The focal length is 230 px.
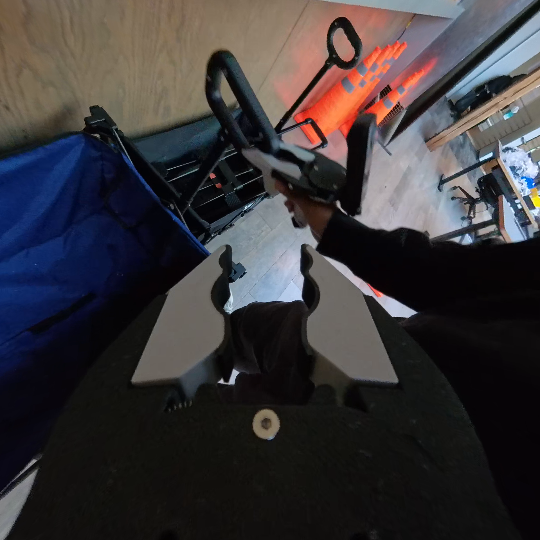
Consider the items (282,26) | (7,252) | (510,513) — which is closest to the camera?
(510,513)

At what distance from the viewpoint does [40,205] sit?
612mm

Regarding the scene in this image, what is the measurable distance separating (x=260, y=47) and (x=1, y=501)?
1.74 metres

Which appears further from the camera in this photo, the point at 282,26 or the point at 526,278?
the point at 282,26

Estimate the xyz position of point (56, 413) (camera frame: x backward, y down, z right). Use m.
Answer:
(-0.650, 0.413, -0.612)

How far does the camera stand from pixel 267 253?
1456mm

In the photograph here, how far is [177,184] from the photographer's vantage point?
95.4 cm

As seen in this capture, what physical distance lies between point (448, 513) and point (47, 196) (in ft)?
2.87

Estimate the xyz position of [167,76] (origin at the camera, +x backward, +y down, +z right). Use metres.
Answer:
(-0.685, -0.585, -0.310)

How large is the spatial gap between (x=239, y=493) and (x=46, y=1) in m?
0.70

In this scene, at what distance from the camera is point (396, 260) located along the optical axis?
1.137ft

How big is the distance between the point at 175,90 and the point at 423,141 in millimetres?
4665

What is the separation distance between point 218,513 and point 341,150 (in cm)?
274.2

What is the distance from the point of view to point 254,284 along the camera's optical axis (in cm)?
134.3

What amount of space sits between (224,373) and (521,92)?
16.932ft

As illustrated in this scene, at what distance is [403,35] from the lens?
2.06m

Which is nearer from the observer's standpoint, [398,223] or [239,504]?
[239,504]

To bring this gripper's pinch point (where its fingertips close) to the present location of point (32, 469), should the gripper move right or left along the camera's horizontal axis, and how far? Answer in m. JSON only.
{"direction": "left", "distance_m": 0.401}

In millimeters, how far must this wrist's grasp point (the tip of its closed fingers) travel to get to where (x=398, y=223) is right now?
2867

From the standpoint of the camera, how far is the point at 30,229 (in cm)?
65.0

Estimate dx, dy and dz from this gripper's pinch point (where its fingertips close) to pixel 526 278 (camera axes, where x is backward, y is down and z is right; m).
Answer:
(-0.133, 0.025, 0.324)

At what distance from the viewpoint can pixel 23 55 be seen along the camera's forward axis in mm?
416

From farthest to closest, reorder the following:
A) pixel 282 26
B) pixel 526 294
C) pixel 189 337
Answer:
1. pixel 282 26
2. pixel 526 294
3. pixel 189 337

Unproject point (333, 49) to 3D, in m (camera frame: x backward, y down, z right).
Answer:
(-0.845, -0.822, 0.237)

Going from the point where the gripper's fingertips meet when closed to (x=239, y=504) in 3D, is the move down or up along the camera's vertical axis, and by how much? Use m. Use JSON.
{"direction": "down", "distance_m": 0.055}

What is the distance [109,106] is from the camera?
0.63 meters

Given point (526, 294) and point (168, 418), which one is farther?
point (526, 294)
